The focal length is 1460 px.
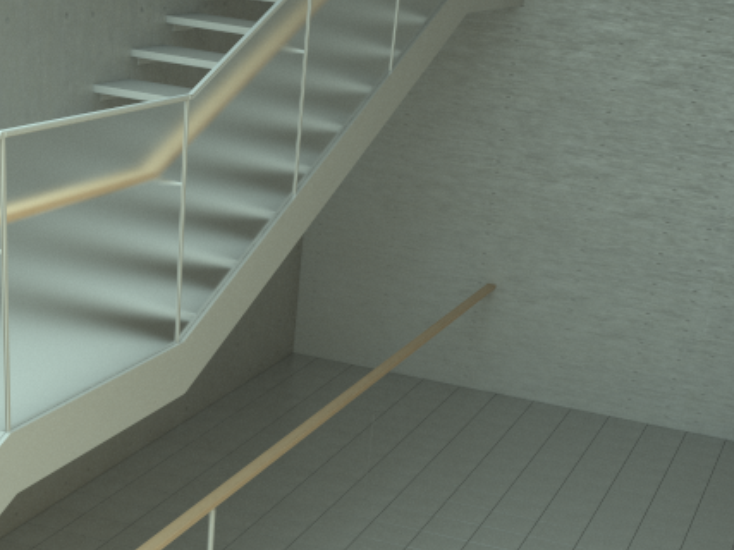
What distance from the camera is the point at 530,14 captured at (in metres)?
12.4

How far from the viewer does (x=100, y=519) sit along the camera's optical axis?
922 cm

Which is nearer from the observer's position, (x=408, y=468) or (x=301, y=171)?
(x=301, y=171)

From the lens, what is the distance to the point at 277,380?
12594 millimetres

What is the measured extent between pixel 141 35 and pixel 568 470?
163 inches

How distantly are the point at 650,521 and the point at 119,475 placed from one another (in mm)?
3658

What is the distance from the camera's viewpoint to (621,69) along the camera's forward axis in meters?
12.3

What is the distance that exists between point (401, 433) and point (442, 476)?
3.05ft

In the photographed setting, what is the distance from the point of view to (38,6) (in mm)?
8681

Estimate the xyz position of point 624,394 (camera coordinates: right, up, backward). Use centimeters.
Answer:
(212, -93, -1262)

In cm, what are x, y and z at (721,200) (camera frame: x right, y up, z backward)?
(268, 50, -1218)

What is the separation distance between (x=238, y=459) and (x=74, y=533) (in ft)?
6.13

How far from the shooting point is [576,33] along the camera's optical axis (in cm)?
1235

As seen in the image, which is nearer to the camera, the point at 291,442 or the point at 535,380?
the point at 291,442

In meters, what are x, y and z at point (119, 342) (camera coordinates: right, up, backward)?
(-1.03, -0.26, -6.44)

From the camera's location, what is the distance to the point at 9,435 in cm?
557

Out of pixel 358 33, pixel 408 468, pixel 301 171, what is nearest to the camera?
pixel 301 171

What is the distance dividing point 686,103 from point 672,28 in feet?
1.68

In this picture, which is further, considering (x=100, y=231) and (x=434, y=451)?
(x=434, y=451)

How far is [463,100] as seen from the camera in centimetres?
1269

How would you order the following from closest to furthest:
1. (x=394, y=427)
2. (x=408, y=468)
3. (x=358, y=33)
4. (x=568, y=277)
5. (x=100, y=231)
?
(x=100, y=231) < (x=358, y=33) < (x=408, y=468) < (x=394, y=427) < (x=568, y=277)

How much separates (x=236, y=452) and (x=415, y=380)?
2.69 metres

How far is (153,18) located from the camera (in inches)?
395
